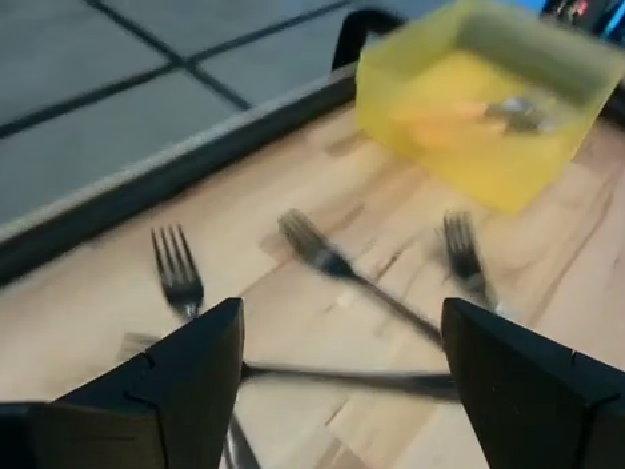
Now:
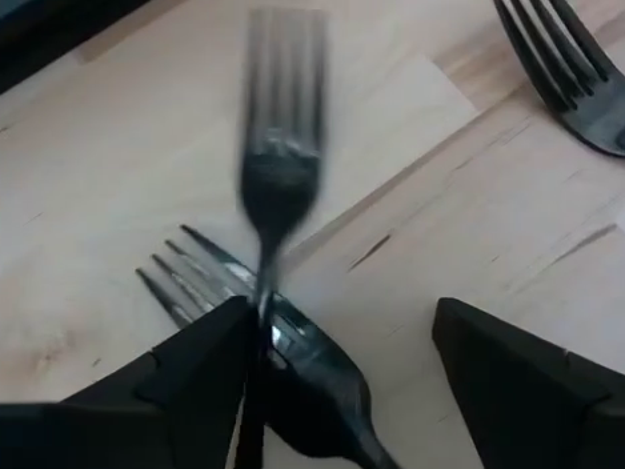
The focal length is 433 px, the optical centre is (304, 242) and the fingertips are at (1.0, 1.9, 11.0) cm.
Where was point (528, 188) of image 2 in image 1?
[299, 290]
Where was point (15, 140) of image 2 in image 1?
[57, 288]
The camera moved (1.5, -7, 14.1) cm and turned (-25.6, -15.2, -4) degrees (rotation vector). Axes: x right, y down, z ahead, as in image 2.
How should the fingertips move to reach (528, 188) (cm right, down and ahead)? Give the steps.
In image 1: (299, 290)
Lens distortion: small
With the camera's turn undone = (299, 290) rotated by (25.6, 15.2, 4) degrees = (425, 92)
Shift in x = 425 - 528 = -103 px
Pixels from centre = 425 - 304 = 121 px
Depth = (focal length * move right - pixels from centre * move ahead) / shift = (433 * 1.5 - 121 * 14.1) / (-103) = (649.5 - 1706.1) / (-103) = -1056.6 / (-103) = 10.3 cm
Right of the camera = (x - centre x) * depth / focal length = (528 - 304) * 10.3 / 433 = 5.3 cm
Down from the camera = (y - centre y) * depth / focal length = (188 - 242) * 10.3 / 433 = -1.3 cm
Offset = (right, down, depth) - fingertips = (5.3, -1.3, 10.3) - (1.0, 1.9, 11.0) = (4.3, -3.2, -0.7) cm
Between the fingers? no
